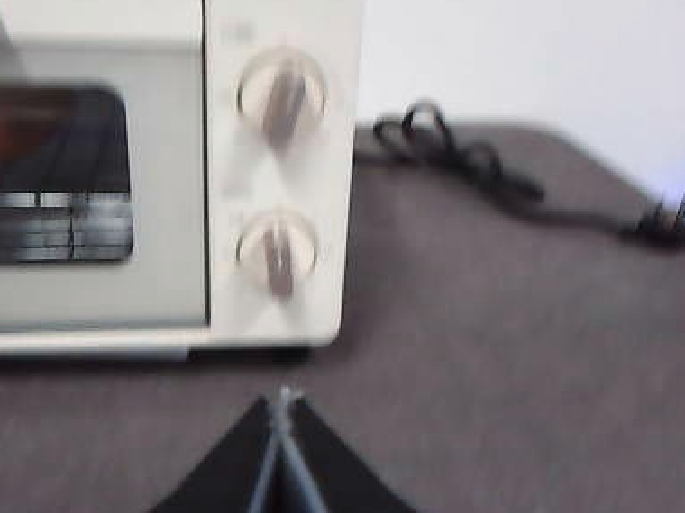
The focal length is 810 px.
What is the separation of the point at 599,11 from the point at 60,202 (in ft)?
2.09

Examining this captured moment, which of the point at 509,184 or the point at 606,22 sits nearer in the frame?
the point at 509,184

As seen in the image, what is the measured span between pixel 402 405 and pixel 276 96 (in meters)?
0.17

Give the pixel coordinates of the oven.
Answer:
(273, 65)

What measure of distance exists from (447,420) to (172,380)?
13.8 centimetres

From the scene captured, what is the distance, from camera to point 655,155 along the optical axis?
35.61 inches

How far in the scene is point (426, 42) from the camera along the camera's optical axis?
79.8 centimetres

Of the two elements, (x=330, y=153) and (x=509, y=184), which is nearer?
(x=330, y=153)

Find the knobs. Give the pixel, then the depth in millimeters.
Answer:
[285, 98], 330 millimeters

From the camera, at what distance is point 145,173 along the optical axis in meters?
0.35

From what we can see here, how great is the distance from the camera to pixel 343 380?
41.9cm

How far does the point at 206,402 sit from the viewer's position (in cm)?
39.3

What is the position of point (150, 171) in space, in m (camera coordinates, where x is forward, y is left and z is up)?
(0.349, 0.084, 0.037)

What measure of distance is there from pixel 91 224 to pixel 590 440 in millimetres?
254

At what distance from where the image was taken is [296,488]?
0.11 m

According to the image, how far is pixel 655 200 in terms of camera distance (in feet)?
2.24

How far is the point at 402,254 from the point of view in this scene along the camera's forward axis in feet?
1.83

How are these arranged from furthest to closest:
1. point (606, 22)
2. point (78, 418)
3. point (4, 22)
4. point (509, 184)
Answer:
point (606, 22), point (509, 184), point (78, 418), point (4, 22)

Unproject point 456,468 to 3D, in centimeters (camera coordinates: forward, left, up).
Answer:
(36.7, -5.1, -9.5)

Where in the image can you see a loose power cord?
(507, 180)
